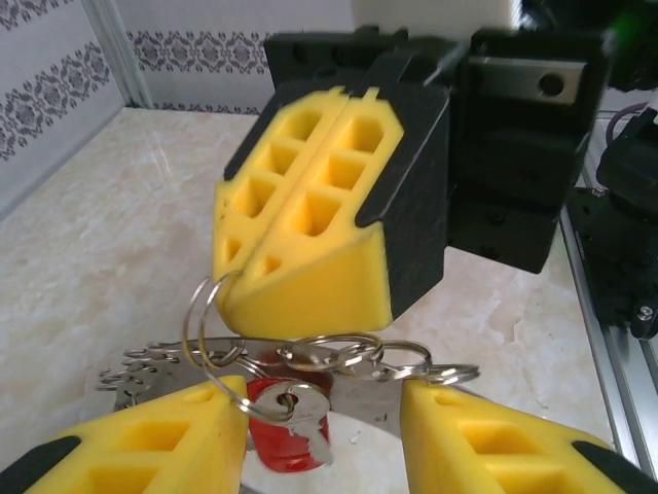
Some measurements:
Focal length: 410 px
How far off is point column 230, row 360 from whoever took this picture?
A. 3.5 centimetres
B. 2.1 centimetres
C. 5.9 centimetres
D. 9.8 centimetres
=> D
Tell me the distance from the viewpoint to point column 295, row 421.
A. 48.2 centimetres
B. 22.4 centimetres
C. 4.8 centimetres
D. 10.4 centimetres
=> D
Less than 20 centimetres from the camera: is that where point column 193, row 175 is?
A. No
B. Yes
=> A
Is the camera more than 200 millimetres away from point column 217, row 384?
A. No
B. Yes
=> A
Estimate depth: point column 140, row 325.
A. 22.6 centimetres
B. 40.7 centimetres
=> B
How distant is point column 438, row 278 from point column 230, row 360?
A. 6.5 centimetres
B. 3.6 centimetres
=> A
